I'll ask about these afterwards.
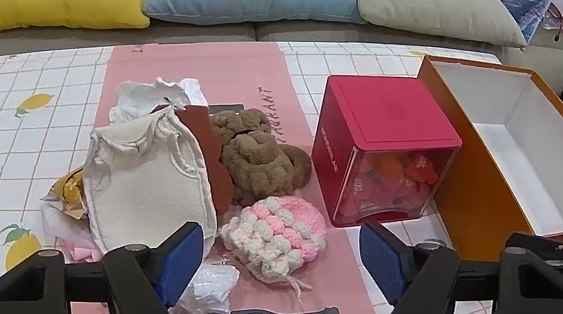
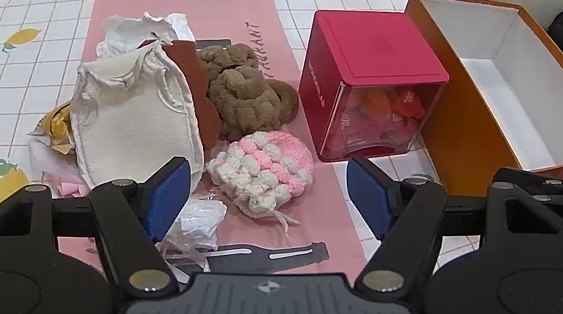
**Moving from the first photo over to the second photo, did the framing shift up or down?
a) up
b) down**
b

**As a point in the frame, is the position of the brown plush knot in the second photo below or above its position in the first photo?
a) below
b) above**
b

